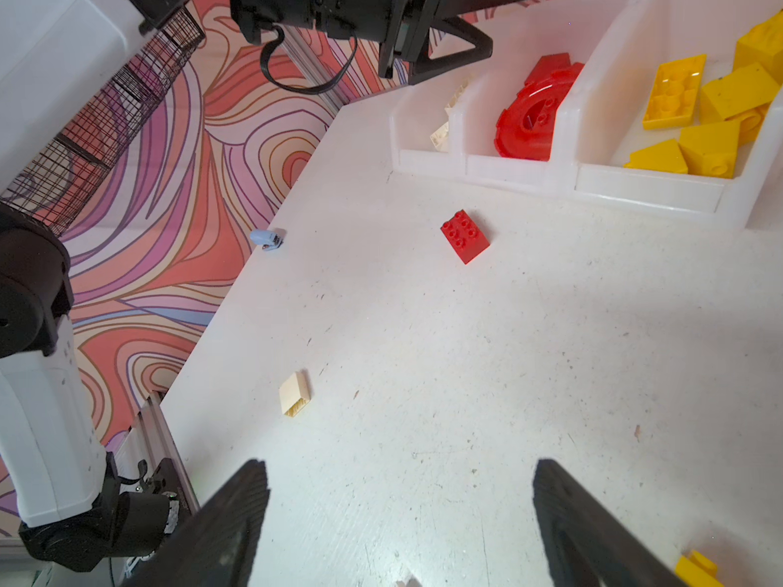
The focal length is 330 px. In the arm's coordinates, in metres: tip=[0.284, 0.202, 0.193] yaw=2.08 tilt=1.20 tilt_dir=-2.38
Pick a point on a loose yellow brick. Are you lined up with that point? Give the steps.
Loose yellow brick: pixel (695, 569)
Where the gripper would land if lowered vertically: (550, 530)
Error right in the image ~ 0.068 m
Error up in the image ~ -0.017 m
Image right, in the arm's axes = (cos(yaw), sin(yaw)) = (cos(2.08), sin(2.08)) = (-0.487, 0.873)
Image up, in the arm's axes = (-sin(yaw), cos(yaw)) = (-0.873, -0.487)
Move = error right * image right + error up * image up = 0.068 * (-0.487, 0.873) + (-0.017) * (-0.873, -0.487) = (-0.018, 0.068) m
Goal = tip + move = (0.284, 0.202) + (-0.018, 0.068) = (0.266, 0.270) m
Length of the move = sqrt((-0.018)**2 + 0.068**2) = 0.070 m
Lined up (within 0.02 m)? 0.070 >= 0.02, so no
